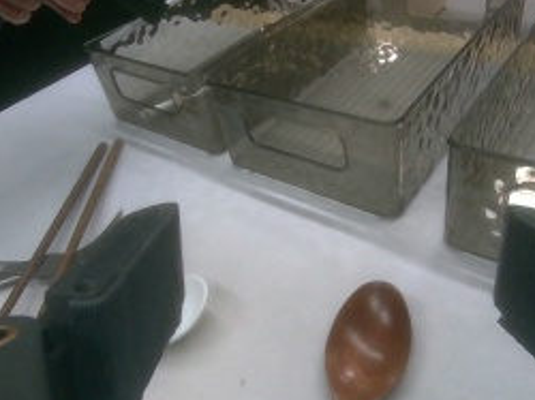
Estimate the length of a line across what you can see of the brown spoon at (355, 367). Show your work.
Real span ≈ 3.8 cm
Edges: (326, 367), (405, 367)
Span in pixels = 405 - 326 = 79 px
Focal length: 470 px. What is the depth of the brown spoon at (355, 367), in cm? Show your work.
Distance from the camera = focal length * real span / span in pixels = 470 * 3.8 / 79 = 22.6 cm
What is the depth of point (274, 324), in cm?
26.2
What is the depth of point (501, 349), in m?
0.23
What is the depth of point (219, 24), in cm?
54.4
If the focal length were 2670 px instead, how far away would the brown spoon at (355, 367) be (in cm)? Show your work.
Distance from the camera = focal length * real span / span in pixels = 2670 * 3.8 / 79 = 128.4 cm
